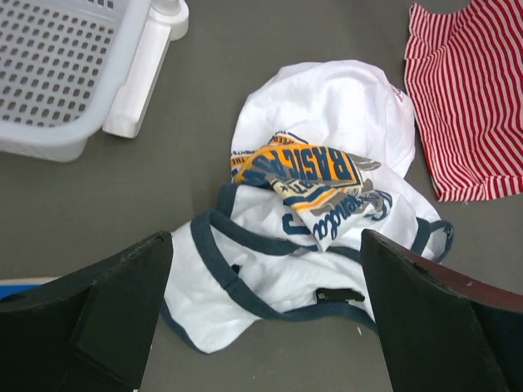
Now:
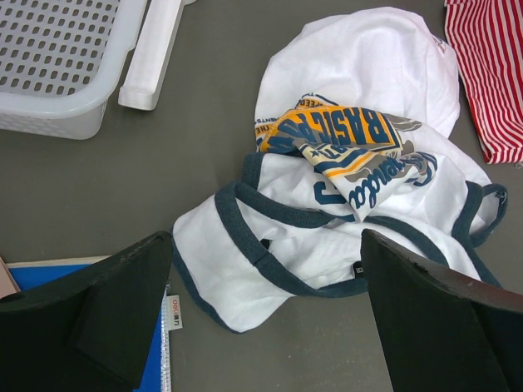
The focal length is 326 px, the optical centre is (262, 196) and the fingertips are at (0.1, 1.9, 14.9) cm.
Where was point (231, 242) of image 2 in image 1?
[204, 267]
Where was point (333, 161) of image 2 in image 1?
[300, 196]
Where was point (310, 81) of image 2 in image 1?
[283, 119]
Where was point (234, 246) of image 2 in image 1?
[207, 271]
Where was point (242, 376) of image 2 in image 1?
out of view
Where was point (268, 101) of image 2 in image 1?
[244, 136]
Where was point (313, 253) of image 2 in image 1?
[280, 279]
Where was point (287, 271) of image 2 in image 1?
[254, 295]
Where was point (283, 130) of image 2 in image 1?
[256, 165]
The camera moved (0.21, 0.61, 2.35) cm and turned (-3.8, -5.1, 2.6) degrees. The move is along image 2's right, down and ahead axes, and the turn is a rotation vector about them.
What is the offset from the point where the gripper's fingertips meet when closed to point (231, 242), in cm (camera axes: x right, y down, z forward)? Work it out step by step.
In image 1: (204, 267)
Lens distortion: small
With the camera's turn undone = (204, 267) rotated by (3.8, 5.1, -2.6) degrees = (237, 246)
Disparity in x = 237 − 231 = 6 px, too small to triangulate
Depth ≈ 23.3 cm
Right of the camera = (x − centre x) × depth ÷ focal length = (231 − 262) × 23.3 ÷ 326 = -2.2 cm
Down from the camera = (y − centre y) × depth ÷ focal length = (242 − 196) × 23.3 ÷ 326 = 3.3 cm
Offset = (right, down, depth) − fingertips = (-2.2, 3.3, 23.3) − (0.1, 1.9, 14.9) = (-2.3, 1.4, 8.4) cm
Between the fingers? no
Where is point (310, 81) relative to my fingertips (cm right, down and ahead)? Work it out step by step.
In image 1: (283, 119)
Lens distortion: small, but there's too little parallax to triangulate reliably
Depth ≈ 33.7 cm
Right of the camera = (x − centre x) × depth ÷ focal length = (310 − 262) × 33.7 ÷ 326 = 5.0 cm
Down from the camera = (y − centre y) × depth ÷ focal length = (81 − 196) × 33.7 ÷ 326 = -11.9 cm
Offset = (right, down, depth) − fingertips = (5.0, -11.9, 33.7) − (0.1, 1.9, 14.9) = (4.9, -13.8, 18.8) cm
Between the fingers? no
